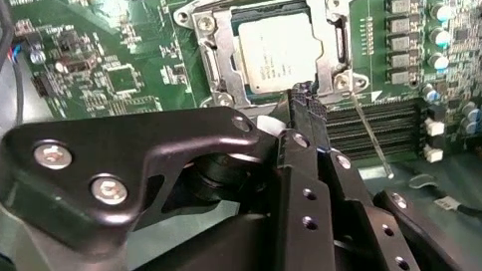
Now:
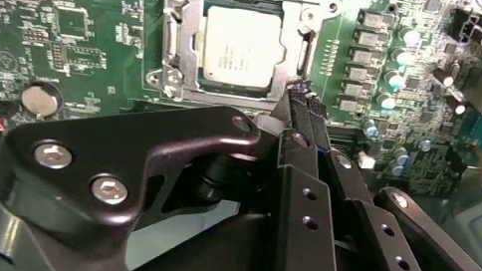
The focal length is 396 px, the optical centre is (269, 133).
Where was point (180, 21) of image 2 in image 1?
[215, 47]
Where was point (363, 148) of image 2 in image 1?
[429, 115]
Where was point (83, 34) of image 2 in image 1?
[134, 86]
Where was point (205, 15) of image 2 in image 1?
[236, 34]
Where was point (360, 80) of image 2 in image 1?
[404, 48]
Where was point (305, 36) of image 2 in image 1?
[336, 23]
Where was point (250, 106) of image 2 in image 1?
hidden
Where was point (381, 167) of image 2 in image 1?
[454, 128]
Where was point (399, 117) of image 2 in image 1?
[457, 72]
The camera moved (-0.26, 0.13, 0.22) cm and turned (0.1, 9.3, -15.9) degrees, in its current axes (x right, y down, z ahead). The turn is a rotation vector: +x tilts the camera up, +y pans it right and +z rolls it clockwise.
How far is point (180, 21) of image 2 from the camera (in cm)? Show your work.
Match in image 1: (215, 47)
Lens distortion: small
Corrected for the turn = (215, 47) rotated by (-0.1, -9.3, 15.9) degrees = (175, 24)
Shift in x = 175 − 180 = -5 px, too small to triangulate
Estimated depth ≈ 21.1 cm
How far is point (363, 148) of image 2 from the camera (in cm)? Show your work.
Match in image 1: (429, 115)
Lens distortion: small
Corrected for the turn = (429, 115) rotated by (-0.1, -9.3, 15.9) degrees = (358, 150)
Shift in x = 358 − 363 = -5 px, too small to triangulate
Estimated depth ≈ 24.4 cm
